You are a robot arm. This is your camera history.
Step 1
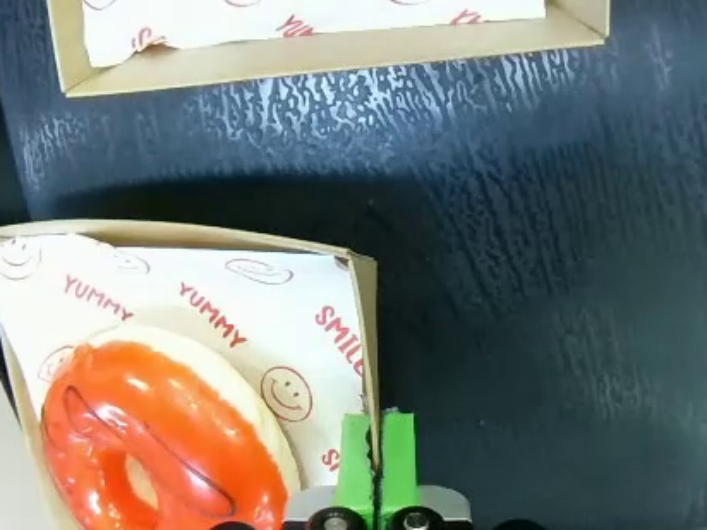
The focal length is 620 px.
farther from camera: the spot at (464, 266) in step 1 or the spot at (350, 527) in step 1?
Of the spot at (464, 266) in step 1 and the spot at (350, 527) in step 1, the one farther from the camera is the spot at (464, 266) in step 1.
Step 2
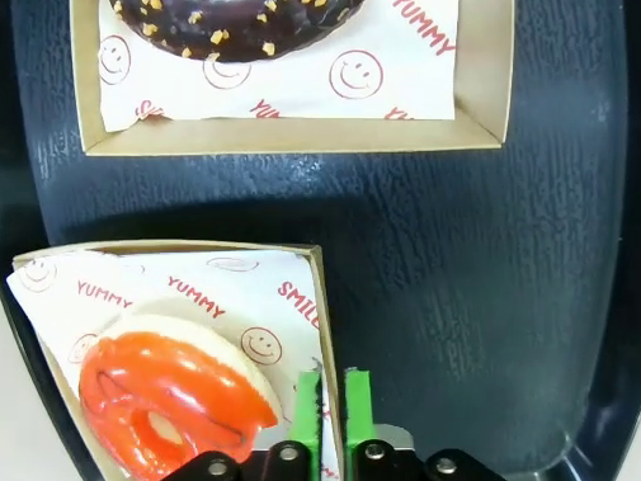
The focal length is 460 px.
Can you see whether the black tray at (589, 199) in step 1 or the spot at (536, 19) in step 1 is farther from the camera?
Depth comparison of the black tray at (589, 199) in step 1 and the spot at (536, 19) in step 1: the farther is the black tray at (589, 199) in step 1.
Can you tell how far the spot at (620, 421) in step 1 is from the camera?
Measured from the camera, the spot at (620, 421) in step 1 is 18.4 cm away.
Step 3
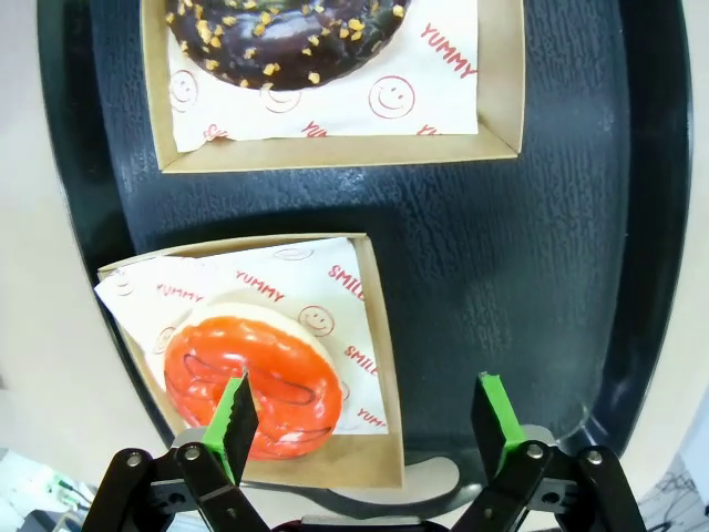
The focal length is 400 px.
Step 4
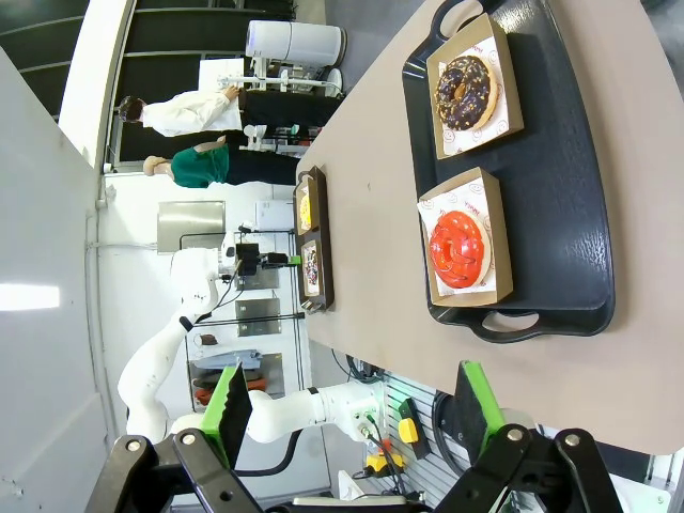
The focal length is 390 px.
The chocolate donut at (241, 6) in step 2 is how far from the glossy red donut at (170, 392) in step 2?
From the glossy red donut at (170, 392) in step 2 to the chocolate donut at (241, 6) in step 2 it is 11.9 cm.
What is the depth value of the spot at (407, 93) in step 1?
From the lens, the spot at (407, 93) in step 1 is about 16.1 cm away.
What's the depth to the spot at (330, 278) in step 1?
The range from the camera to the spot at (330, 278) in step 1 is 14.0 cm.
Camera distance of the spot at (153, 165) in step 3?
Looking through the camera, the spot at (153, 165) in step 3 is about 17.3 cm away.
